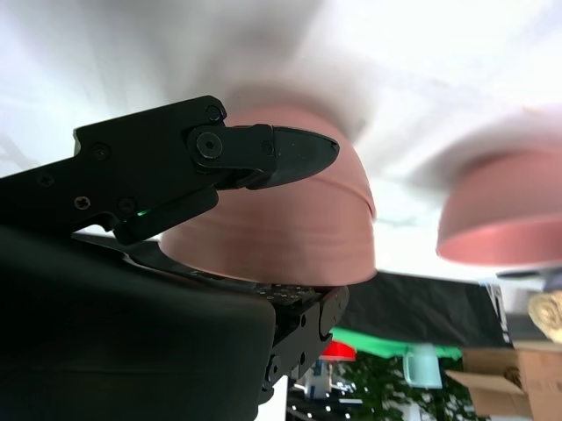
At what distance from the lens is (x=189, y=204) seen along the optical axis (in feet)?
0.28

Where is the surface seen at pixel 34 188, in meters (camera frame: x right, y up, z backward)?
(-0.046, 0.005, -0.063)

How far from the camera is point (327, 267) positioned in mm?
139

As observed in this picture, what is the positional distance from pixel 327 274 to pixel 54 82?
189 millimetres

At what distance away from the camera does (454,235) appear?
217 millimetres

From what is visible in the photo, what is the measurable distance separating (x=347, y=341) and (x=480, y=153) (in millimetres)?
663

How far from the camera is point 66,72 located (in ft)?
0.62

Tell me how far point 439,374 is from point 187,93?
902 millimetres

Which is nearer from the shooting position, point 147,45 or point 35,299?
point 35,299

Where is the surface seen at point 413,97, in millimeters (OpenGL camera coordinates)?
(71, 63, -190)

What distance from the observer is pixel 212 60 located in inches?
6.93

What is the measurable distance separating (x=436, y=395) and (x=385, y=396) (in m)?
0.50

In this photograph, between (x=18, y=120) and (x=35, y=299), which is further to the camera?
(x=18, y=120)

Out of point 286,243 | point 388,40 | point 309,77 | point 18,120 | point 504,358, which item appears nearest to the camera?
point 286,243

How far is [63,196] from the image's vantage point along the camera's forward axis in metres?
0.07

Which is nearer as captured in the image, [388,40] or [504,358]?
[388,40]

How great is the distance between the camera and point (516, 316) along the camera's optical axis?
1373mm

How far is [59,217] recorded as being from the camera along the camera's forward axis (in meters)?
0.07

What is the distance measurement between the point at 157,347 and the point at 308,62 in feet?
0.50

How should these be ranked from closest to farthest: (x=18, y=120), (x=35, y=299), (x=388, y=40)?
(x=35, y=299) < (x=388, y=40) < (x=18, y=120)

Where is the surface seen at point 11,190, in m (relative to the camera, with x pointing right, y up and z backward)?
(-0.048, 0.004, -0.061)

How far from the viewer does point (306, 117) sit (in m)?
0.20

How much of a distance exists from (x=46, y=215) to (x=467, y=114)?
210 millimetres
